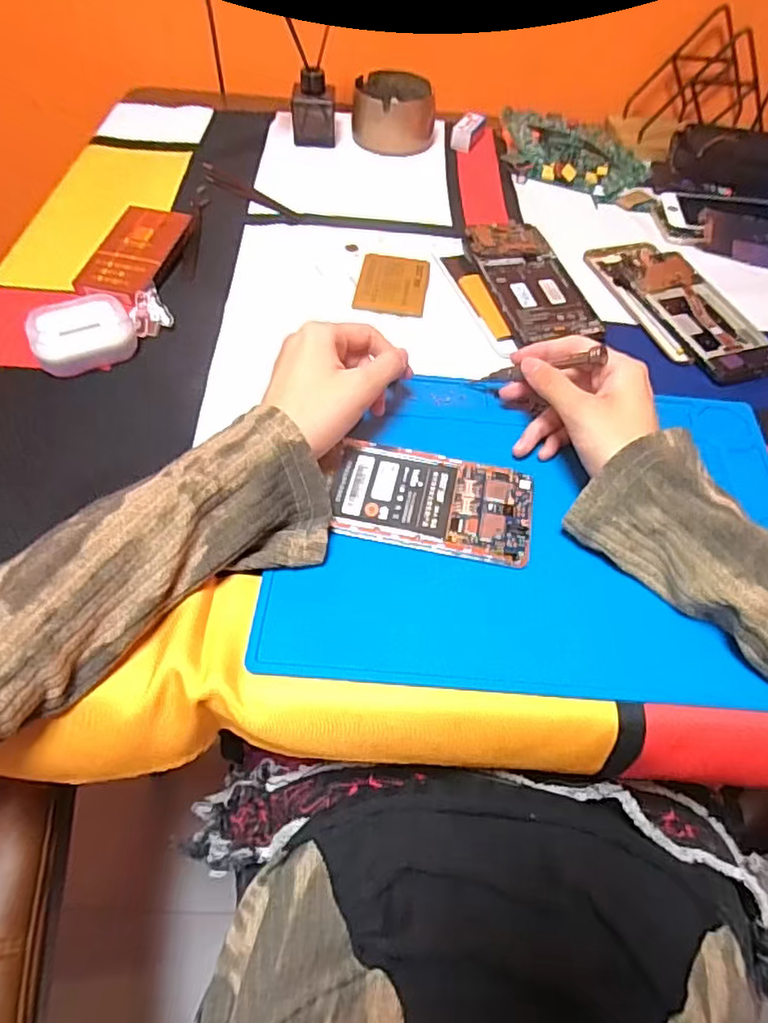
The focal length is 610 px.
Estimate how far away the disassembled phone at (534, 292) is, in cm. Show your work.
Opposite edges: (466, 230), (602, 341)
Actual size across the view ≈ 14.5 cm
Size in pixels = √((602 − 466)² + (341 − 230)²) = 176 px
Distance from the camera = focal length × actual size / size in pixels = 610 × 14.5 / 176 = 50.3 cm
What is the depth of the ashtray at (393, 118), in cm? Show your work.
Opposite edges: (394, 70), (394, 156)
Actual size across the view ≈ 9.2 cm
Size in pixels = 156 − 70 = 86 px
Distance from the camera = focal length × actual size / size in pixels = 610 × 9.2 / 86 = 65.3 cm
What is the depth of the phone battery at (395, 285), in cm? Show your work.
Opposite edges: (357, 280), (427, 290)
Actual size across the view ≈ 5.7 cm
Size in pixels = √((427 − 357)² + (290 − 280)²) = 71 px
Distance from the camera = focal length × actual size / size in pixels = 610 × 5.7 / 71 = 49.0 cm
